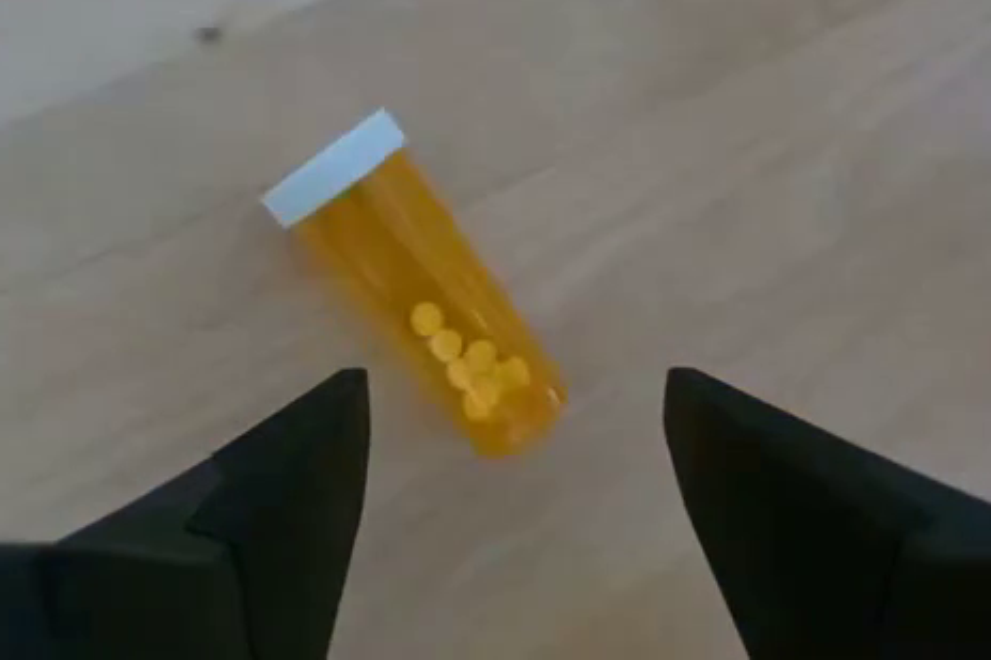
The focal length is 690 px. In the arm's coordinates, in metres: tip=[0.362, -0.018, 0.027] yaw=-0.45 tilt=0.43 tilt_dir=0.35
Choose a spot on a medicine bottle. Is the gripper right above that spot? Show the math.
Medicine bottle: pixel (409, 297)
Going straight down, the gripper lands at: (472, 376)
Offset right in the image ≈ -0.012 m
Offset up in the image ≈ 0.015 m
Image right, in the arm's axes = (cos(yaw), sin(yaw)) = (cos(-0.45), sin(-0.45)) = (0.900, -0.435)
Image up, in the arm's axes = (-sin(yaw), cos(yaw)) = (0.435, 0.900)
Move = offset right · image right + offset up · image up = -0.012 · (0.900, -0.435) + 0.015 · (0.435, 0.900) = (-0.004, 0.019) m
Target = tip + move = (0.362, -0.018) + (-0.004, 0.019) = (0.358, 0.001) m
Distance to move = √((-0.004)² + 0.019²) = 0.019 m
Lined up (within 0.02 m)? 0.019 < 0.02, so yes
